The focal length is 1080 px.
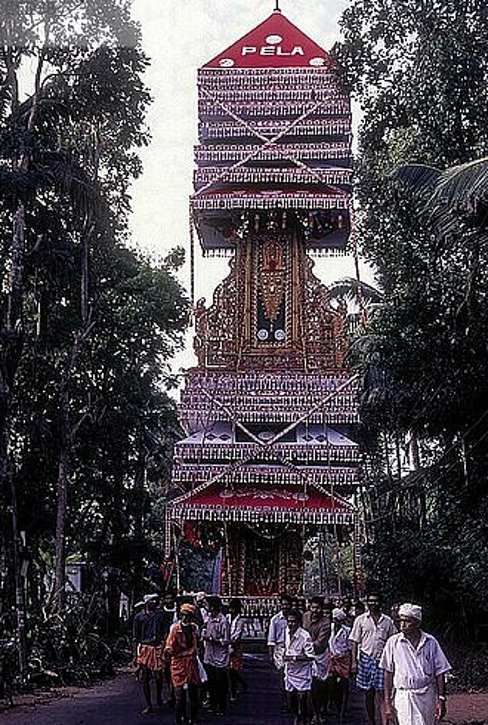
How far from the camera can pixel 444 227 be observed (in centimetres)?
1932

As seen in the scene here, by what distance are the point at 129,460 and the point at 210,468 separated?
7.45 m

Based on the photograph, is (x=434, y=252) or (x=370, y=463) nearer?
(x=434, y=252)

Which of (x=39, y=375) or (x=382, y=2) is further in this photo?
(x=382, y=2)

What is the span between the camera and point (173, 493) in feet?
114

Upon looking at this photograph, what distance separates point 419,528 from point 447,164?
893 cm

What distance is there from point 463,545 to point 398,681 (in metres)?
14.9

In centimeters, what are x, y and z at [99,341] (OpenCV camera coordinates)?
(-361, -54, 2713)

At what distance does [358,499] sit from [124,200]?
1159 cm

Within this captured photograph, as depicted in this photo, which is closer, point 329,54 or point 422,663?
point 422,663

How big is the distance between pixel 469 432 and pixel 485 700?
897cm

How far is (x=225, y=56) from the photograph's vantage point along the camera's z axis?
31.3 meters

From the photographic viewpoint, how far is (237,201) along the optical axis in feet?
95.1

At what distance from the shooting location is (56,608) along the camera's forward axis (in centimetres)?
2231

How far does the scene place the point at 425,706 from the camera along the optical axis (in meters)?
8.25

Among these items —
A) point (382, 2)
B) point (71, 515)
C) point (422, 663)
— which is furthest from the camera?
point (71, 515)

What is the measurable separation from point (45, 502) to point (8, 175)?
13689 mm

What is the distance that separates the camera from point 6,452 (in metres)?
18.2

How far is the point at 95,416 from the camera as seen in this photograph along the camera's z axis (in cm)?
2570

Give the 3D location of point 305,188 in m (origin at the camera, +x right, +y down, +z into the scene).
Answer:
(1.65, -4.67, 29.19)

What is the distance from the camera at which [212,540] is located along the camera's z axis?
30.5 meters

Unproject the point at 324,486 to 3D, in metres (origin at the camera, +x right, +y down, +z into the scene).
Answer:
(1.98, 3.04, 26.62)

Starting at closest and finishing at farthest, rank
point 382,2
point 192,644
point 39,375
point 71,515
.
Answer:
1. point 192,644
2. point 39,375
3. point 382,2
4. point 71,515
